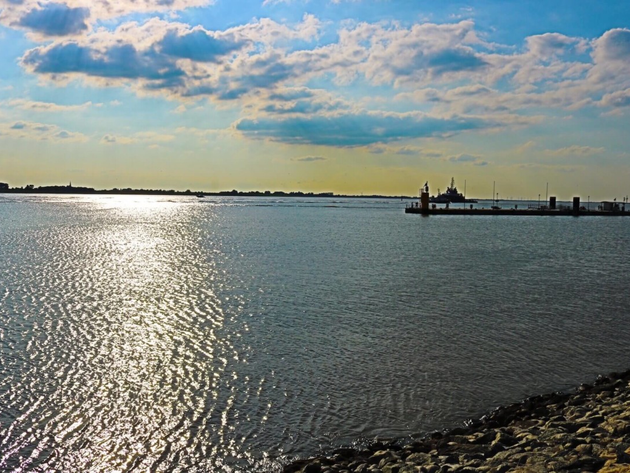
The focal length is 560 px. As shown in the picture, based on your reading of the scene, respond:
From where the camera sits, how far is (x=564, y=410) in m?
11.4

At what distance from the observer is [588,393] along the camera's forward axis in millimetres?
12986

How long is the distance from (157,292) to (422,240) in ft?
123

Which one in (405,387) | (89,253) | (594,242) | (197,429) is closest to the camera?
(197,429)

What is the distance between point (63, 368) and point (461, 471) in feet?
36.3

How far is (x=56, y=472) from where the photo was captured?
31.3 ft

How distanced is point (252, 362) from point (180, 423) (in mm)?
4199

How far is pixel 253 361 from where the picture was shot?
1586 cm

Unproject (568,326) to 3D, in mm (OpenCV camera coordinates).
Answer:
(9176, 3269, 20340)

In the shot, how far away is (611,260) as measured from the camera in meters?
41.9

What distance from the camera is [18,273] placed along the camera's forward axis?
104ft

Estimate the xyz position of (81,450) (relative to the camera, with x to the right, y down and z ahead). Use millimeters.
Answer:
(-4305, 3938, 10344)

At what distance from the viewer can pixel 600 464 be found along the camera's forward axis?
7858mm

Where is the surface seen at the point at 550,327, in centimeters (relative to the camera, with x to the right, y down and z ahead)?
(843, 327, 2008)

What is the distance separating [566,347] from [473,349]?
10.1 ft

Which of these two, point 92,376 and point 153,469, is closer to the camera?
point 153,469

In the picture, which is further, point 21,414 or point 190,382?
point 190,382

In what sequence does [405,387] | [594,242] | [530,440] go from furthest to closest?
1. [594,242]
2. [405,387]
3. [530,440]

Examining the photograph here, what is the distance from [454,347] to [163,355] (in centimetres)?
879

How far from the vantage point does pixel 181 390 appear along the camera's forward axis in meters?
13.5

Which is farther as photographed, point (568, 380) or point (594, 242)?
point (594, 242)

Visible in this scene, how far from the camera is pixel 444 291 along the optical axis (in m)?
27.4

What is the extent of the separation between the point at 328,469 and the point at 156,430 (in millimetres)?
3962
